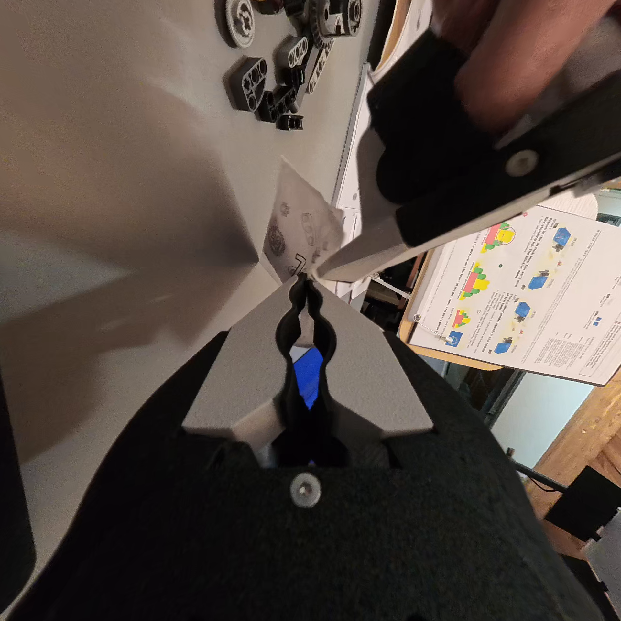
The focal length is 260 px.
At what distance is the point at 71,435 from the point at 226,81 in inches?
7.24

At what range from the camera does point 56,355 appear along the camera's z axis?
0.10 m

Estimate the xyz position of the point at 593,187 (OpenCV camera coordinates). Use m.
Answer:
(0.089, -0.039, 0.082)

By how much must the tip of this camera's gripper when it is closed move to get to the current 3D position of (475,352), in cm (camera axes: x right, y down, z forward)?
(32.3, 9.7, 35.6)

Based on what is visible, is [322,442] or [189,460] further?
[322,442]

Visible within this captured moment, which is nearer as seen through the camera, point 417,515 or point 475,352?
point 417,515

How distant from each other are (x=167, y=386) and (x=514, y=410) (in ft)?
15.59

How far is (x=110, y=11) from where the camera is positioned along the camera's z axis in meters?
0.08

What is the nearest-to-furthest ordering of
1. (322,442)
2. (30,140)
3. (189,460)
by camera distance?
1. (189,460)
2. (30,140)
3. (322,442)

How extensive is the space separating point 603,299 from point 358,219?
1.589 ft

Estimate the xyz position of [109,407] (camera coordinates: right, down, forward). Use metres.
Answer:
(-0.103, 0.049, 0.133)

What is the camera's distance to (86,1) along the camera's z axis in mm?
78

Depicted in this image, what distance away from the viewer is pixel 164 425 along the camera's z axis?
0.213 ft

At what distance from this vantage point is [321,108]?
0.685ft

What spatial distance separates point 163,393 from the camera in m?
0.07

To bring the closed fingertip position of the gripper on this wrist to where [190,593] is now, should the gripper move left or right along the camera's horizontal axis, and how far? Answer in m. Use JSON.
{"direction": "left", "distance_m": 0.017}

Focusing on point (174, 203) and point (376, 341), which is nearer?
point (376, 341)

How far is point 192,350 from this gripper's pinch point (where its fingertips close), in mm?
91

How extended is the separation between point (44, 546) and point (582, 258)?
706mm

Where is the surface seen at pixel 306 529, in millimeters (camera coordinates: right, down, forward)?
(-1, 37, 45)

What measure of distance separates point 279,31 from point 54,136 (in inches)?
5.30

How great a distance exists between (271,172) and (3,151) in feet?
0.44

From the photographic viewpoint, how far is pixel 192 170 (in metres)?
0.13

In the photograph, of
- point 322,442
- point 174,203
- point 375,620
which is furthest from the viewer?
point 322,442

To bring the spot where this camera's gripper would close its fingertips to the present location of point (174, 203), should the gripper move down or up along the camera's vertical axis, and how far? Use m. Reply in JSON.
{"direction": "up", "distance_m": 0.037}

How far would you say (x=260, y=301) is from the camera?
229mm

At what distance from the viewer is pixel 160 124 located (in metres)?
0.11
